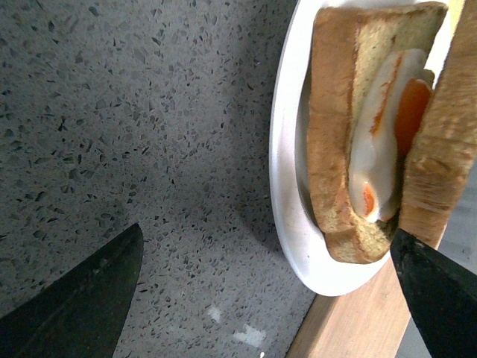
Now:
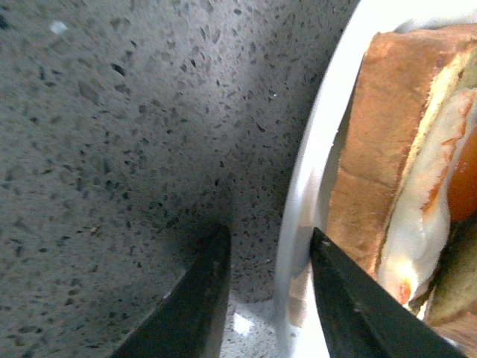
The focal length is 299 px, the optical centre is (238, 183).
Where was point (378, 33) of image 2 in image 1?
[320, 9]
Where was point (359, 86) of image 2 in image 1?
[314, 44]
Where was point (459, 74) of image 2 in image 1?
[391, 39]
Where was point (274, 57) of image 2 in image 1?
[255, 35]
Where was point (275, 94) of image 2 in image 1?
[258, 62]
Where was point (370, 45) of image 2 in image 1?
[317, 16]
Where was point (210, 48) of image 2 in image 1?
[211, 28]
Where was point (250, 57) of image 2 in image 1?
[238, 35]
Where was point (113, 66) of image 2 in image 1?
[155, 38]
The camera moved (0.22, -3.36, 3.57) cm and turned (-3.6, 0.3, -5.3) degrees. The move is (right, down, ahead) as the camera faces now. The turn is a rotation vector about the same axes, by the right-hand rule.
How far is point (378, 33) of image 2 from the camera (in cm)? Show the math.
In image 1: (320, 9)
Lens distortion: small
Without the rotation = (320, 9) rotated by (3.6, -0.3, 5.3) degrees = (339, -8)
Disparity in y = -8 − 33 = -41 px
Pixels from centre = -8 − 183 = -191 px
Depth = (focal length × move down − pixels from centre × move ahead) / disparity = (299 × (-3.36) − (-191) × 3.57) / (-41) = (-1004.64 − (-681.87)) / (-41) = -322.77 / (-41) = 7.9 cm
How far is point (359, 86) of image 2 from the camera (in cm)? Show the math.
In image 1: (314, 44)
Lens distortion: small
Without the rotation = (314, 44) rotated by (3.6, -0.3, 5.3) degrees = (328, 29)
Disparity in y = 29 − 86 = -57 px
Pixels from centre = 29 − 183 = -154 px
Depth = (focal length × move down − pixels from centre × move ahead) / disparity = (299 × (-3.36) − (-154) × 3.57) / (-57) = (-1004.64 − (-549.78)) / (-57) = -454.86 / (-57) = 8.0 cm
